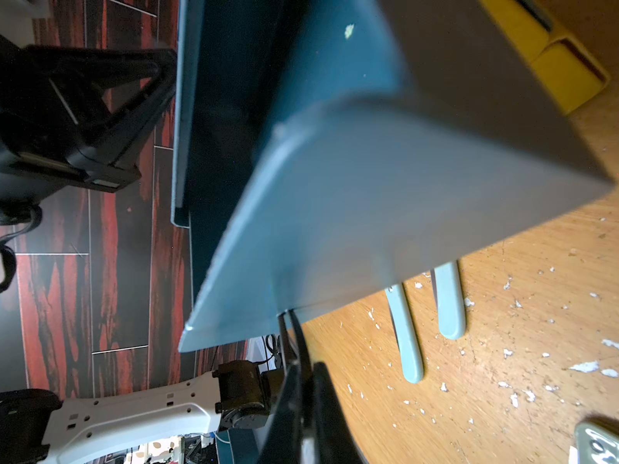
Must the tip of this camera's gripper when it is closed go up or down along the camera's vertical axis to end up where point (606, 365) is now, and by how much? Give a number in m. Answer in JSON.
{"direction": "down", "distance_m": 0.021}

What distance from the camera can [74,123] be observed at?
5.55 inches

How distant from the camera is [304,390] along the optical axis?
3.12 inches

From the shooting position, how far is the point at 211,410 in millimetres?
360

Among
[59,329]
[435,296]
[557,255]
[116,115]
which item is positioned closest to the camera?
[116,115]

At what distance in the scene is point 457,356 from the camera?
0.756ft

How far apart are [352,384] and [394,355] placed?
3.70 inches

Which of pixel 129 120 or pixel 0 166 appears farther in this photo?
pixel 129 120

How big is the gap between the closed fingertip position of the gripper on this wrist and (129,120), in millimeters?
169

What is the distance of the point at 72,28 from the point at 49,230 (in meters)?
0.361

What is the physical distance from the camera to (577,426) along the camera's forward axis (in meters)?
0.164

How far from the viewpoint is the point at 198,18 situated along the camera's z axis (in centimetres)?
8.6

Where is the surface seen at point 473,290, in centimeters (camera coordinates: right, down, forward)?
(13.5, 4.5, 22.0)

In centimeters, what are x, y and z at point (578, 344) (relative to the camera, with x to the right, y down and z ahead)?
(16.5, 6.5, 16.7)

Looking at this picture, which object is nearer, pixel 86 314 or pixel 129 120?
pixel 129 120

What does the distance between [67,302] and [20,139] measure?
1.993 feet

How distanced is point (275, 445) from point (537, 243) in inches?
8.24

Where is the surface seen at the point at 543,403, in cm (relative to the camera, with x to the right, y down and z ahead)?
(15.6, 10.7, 18.0)

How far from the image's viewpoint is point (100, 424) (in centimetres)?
30.6

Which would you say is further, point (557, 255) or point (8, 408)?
point (8, 408)

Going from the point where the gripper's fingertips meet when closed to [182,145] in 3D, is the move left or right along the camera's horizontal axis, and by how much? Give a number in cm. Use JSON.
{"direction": "left", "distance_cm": 6.3}

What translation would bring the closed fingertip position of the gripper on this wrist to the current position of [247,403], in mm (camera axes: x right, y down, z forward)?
(-88, 185, 284)

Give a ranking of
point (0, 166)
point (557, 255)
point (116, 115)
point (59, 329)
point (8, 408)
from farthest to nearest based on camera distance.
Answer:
point (59, 329) → point (8, 408) → point (557, 255) → point (116, 115) → point (0, 166)

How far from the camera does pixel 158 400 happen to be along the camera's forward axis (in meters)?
0.343

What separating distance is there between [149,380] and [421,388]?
2.373 feet

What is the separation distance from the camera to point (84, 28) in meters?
0.460

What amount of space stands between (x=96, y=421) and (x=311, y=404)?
385 millimetres
